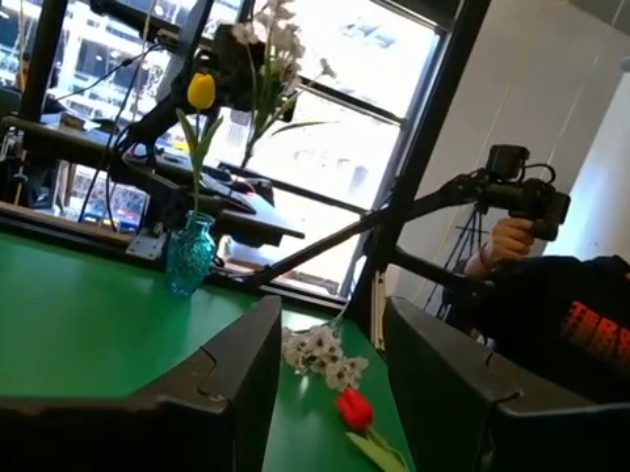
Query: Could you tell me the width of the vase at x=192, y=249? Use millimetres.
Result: 77 mm
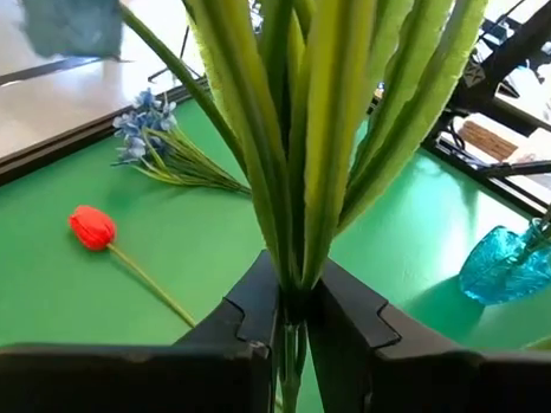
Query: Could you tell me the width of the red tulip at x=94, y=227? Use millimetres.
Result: 46 mm
